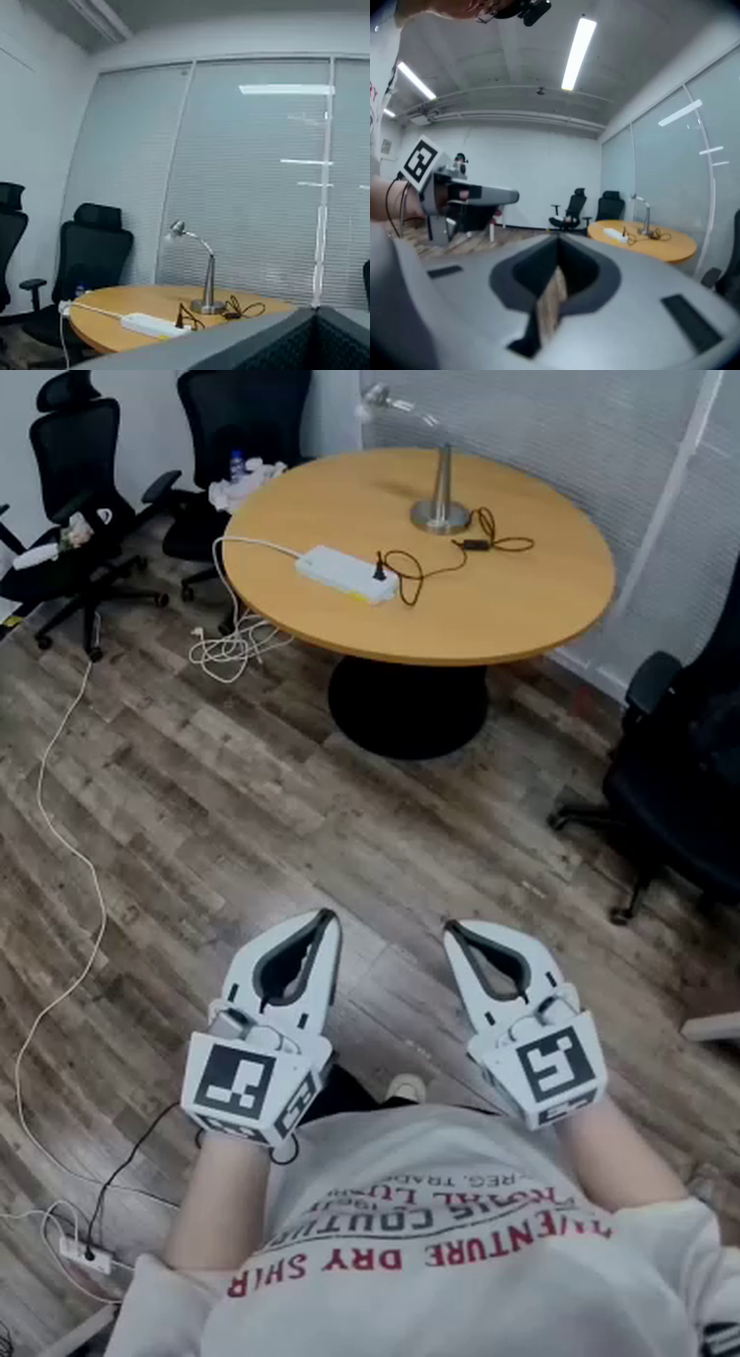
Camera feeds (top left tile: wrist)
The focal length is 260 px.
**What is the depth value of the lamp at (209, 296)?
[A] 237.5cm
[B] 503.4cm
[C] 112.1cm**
[C] 112.1cm

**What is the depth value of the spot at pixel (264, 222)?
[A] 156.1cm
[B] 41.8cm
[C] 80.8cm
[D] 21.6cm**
[A] 156.1cm

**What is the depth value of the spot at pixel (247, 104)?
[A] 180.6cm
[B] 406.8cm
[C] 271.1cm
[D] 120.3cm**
[A] 180.6cm

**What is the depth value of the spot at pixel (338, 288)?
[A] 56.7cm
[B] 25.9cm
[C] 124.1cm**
[C] 124.1cm

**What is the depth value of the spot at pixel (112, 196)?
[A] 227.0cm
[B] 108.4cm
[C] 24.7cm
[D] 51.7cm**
[A] 227.0cm

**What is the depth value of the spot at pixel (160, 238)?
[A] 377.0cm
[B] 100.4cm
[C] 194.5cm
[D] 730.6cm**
[C] 194.5cm

